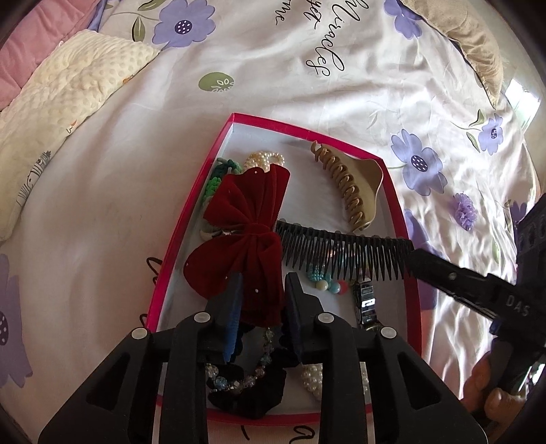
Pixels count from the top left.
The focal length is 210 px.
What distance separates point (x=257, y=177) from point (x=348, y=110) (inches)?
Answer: 10.0
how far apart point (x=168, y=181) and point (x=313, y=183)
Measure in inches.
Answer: 6.0
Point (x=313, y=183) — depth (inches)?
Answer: 8.9
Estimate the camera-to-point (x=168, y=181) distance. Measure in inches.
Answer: 7.3
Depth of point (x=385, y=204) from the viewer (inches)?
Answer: 9.0
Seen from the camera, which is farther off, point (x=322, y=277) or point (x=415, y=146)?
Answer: point (x=415, y=146)
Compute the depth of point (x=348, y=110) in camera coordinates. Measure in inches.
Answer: 12.0
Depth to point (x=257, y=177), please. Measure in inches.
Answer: 6.8
